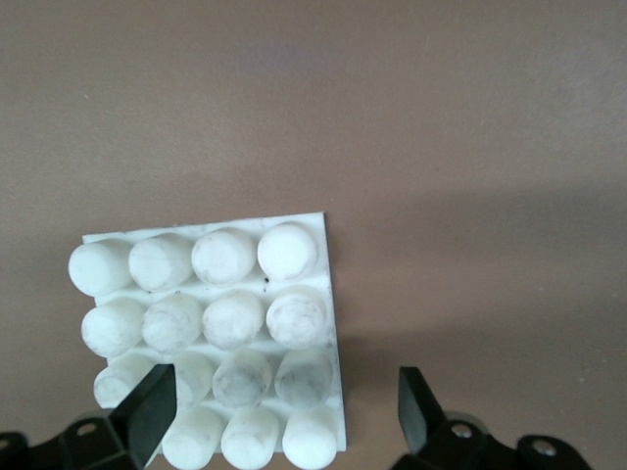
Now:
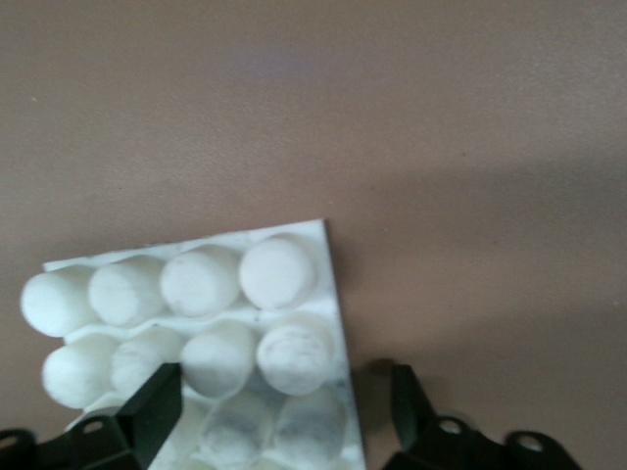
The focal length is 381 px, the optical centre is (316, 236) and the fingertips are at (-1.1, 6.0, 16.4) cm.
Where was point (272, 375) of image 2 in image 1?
[278, 332]
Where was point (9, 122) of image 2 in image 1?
[61, 114]
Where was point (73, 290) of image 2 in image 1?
[115, 258]
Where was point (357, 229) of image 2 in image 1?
[350, 222]
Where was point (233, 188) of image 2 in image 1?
[252, 183]
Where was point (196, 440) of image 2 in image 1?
[211, 384]
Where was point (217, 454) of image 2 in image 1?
[227, 396]
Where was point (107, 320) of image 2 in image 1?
[142, 284]
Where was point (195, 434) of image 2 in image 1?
[210, 380]
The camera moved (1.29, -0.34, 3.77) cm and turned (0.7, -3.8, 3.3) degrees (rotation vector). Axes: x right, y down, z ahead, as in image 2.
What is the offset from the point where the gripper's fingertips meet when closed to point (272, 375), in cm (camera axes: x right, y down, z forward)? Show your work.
Same point in image 1: (278, 332)
Lens distortion: small
Corrected for the turn = (278, 332) rotated by (-0.7, 3.8, -3.3) degrees = (309, 338)
Disparity in x = 309 − 272 = 37 px
Pixels from centre = 309 − 316 = -7 px
Depth = (focal length × move right − pixels from centre × move ahead) ÷ disparity = (381 × 1.29 − (-7) × 3.77) ÷ 37 = (491.49 − (-26.39)) ÷ 37 = 517.88 ÷ 37 = 14.0 cm
Right of the camera = (x − centre x) × depth ÷ focal length = (272 − 316) × 14.0 ÷ 381 = -1.6 cm
Down from the camera = (y − centre y) × depth ÷ focal length = (375 − 236) × 14.0 ÷ 381 = 5.1 cm
From the fingertips = (right, down, depth) − fingertips = (-1.6, 5.1, 14.0) − (-1.1, 6.0, 16.4) = (-0.5, -0.9, -2.4) cm
Between the fingers? maybe
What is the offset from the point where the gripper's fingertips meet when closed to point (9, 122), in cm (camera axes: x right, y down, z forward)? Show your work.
Same point in image 1: (61, 114)
Lens distortion: small
Corrected for the turn = (61, 114) rotated by (-0.7, 3.8, -3.3) degrees = (91, 137)
Disparity in x = 91 − 9 = 82 px
Pixels from centre = 91 − 316 = -225 px
Depth = (focal length × move right − pixels from centre × move ahead) ÷ disparity = (381 × 1.29 − (-225) × 3.77) ÷ 82 = (491.49 − (-848.25)) ÷ 82 = 1339.74 ÷ 82 = 16.3 cm
Right of the camera ≈ -13.3 cm
Down from the camera ≈ -4.9 cm
From the fingertips = (right, down, depth) − fingertips = (-13.3, -4.9, 16.3) − (-1.1, 6.0, 16.4) = (-12.2, -10.9, -0.1) cm
Between the fingers? no
